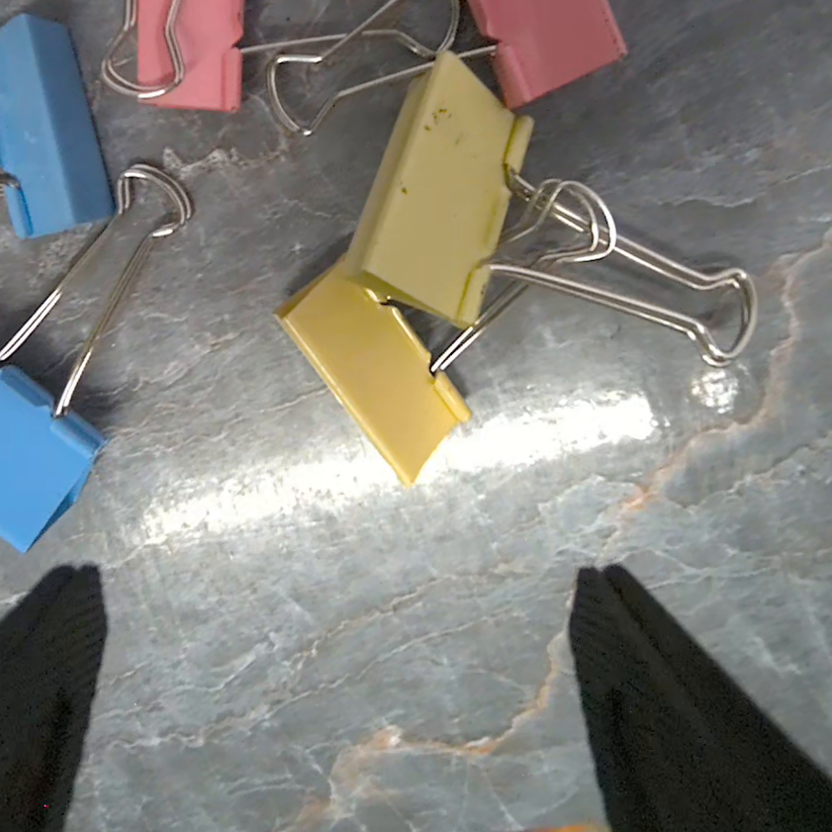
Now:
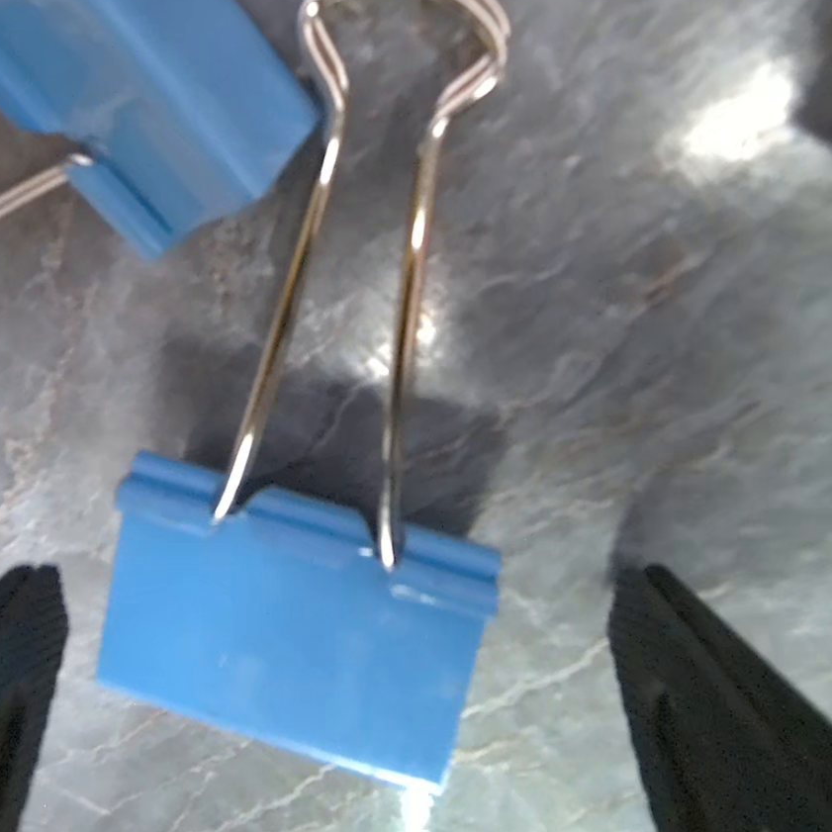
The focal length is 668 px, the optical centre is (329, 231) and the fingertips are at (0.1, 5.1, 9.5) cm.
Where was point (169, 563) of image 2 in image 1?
out of view
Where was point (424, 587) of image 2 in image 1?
[66, 433]
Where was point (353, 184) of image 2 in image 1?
[116, 248]
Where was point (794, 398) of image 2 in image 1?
[254, 416]
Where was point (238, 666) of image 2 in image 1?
out of view
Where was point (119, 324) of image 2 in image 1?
out of view
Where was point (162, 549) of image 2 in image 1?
out of view
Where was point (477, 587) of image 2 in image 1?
[90, 445]
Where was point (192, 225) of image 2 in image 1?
[42, 234]
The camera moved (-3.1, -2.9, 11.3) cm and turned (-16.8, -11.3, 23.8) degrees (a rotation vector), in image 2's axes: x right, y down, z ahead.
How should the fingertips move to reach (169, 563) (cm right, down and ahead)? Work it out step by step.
In image 1: out of view, so can't triangulate
Estimated depth ≈ 9.0 cm
Right of the camera ≈ -2.2 cm
Down from the camera ≈ 4.2 cm
From the fingertips = (right, down, depth) - fingertips = (-2.2, 4.2, 9.0) - (0.1, 5.1, 9.5) = (-2.3, -0.9, -0.5) cm
Would closing now pinch that exact spot? maybe
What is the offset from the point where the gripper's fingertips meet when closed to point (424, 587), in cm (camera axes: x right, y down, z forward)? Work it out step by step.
In image 1: (66, 433)
Lens distortion: small
Corrected for the turn = (66, 433) rotated by (16.8, 11.3, -23.8) degrees = (271, 285)
Shift in y = 285 - 587 = -302 px
Pixels from centre = 285 - 231 = 54 px
Depth = (focal length × move down - pixels from centre × move ahead) / shift = (668 × (-2.9) - 54 × 11.3) / (-302) = (-1937.2 - 610.2) / (-302) = -2547.4 / (-302) = 8.4 cm
Right of the camera ≈ 1.2 cm
Down from the camera ≈ 4.2 cm
From the fingertips = (right, down, depth) - fingertips = (1.2, 4.2, 8.4) - (0.1, 5.1, 9.5) = (1.1, -0.9, -1.1) cm
Would closing now pinch that exact spot? maybe
